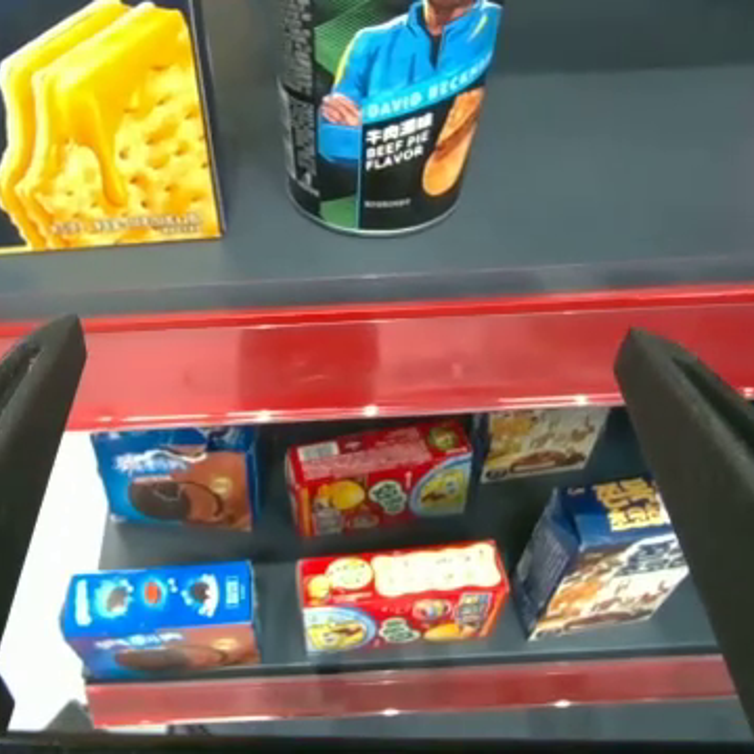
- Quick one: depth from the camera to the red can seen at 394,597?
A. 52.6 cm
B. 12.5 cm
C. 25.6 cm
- A.
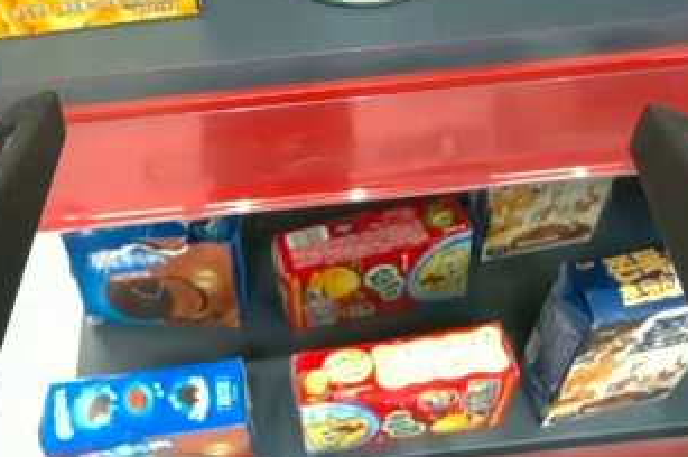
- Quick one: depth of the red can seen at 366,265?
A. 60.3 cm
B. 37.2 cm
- A.
